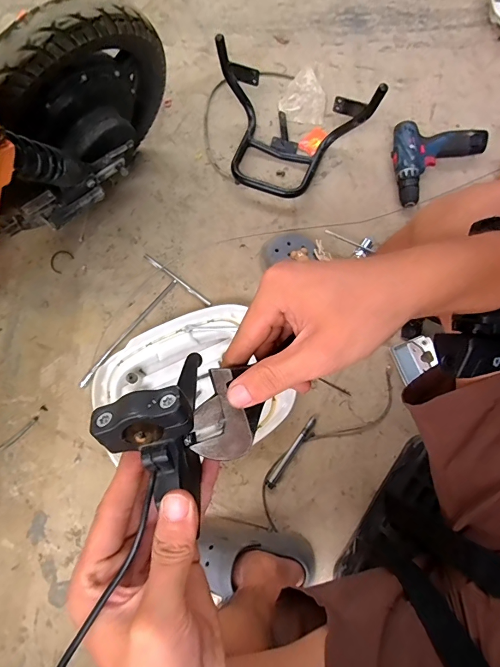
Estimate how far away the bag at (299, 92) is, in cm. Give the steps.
Edge pixels: (307, 66), (307, 124)
Physical size across the view ≈ 13.5 cm
Size in pixels = 124 - 66 = 58 px
Focal length ≈ 370 px
Distance = focal length * physical size / size in pixels = 370 * 13.5 / 58 = 86.1 cm
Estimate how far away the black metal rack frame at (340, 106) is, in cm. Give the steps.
Edge pixels: (215, 38), (388, 90)
Physical size across the view ≈ 37.4 cm
Size in pixels = sqrt((388 - 215)^2 + (90 - 38)^2) = 181 px
Distance = focal length * physical size / size in pixels = 370 * 37.4 / 181 = 76.5 cm
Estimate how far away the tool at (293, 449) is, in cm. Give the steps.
Edge pixels: (316, 418), (266, 487)
Physical size across the view ≈ 15.6 cm
Size in pixels = sqrt((316 - 266)^2 + (487 - 418)^2) = 85 px
Distance = focal length * physical size / size in pixels = 370 * 15.6 / 85 = 67.9 cm
